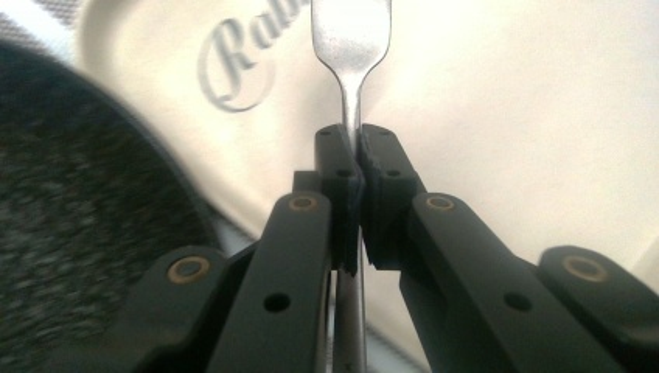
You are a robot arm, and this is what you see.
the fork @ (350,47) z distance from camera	11.2cm.
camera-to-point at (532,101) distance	15.4cm.
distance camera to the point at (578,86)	15.6cm.
